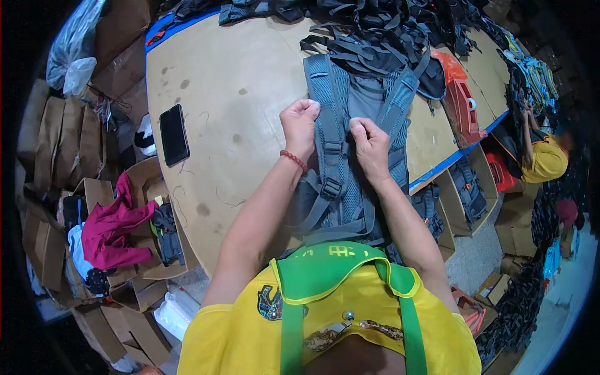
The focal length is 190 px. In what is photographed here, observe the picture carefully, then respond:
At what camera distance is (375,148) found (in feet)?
0.969

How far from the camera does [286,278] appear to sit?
22.0 centimetres

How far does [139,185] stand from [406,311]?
1.660 m

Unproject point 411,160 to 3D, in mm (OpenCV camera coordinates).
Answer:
(268, -80, 454)

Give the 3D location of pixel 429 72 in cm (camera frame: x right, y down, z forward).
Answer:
(36.5, -36.0, 42.0)

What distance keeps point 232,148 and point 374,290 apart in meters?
0.409

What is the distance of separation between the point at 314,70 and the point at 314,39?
228 mm

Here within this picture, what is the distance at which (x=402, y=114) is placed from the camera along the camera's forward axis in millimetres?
373

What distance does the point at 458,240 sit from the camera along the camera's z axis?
1.324 meters

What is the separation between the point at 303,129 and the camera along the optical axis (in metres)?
0.307

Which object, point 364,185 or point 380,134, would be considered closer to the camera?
point 380,134

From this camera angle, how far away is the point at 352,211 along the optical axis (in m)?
0.389

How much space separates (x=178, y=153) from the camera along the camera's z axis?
403mm

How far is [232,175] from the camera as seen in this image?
0.423 m

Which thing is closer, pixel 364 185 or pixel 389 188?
pixel 389 188

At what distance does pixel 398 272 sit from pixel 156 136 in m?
0.643

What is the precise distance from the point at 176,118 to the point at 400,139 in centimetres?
57.1

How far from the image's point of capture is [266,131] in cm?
43.9

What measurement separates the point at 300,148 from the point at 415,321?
0.301 meters

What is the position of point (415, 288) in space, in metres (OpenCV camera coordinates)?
(0.145, 0.133, 0.210)
